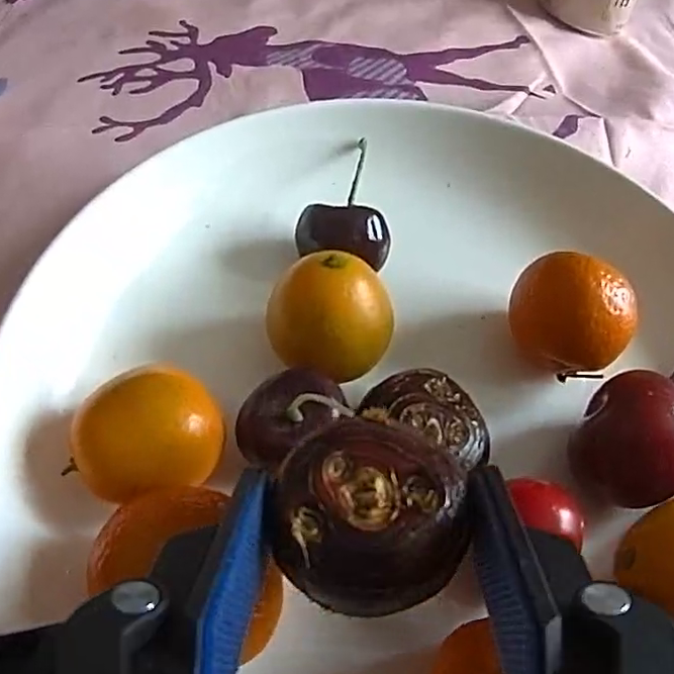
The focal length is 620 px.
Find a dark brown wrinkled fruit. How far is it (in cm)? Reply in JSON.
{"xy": [369, 509], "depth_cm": 10.7}
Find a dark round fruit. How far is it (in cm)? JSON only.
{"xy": [291, 404], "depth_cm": 15.4}
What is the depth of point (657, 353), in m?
0.206
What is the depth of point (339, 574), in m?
0.104
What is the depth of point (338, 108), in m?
0.220
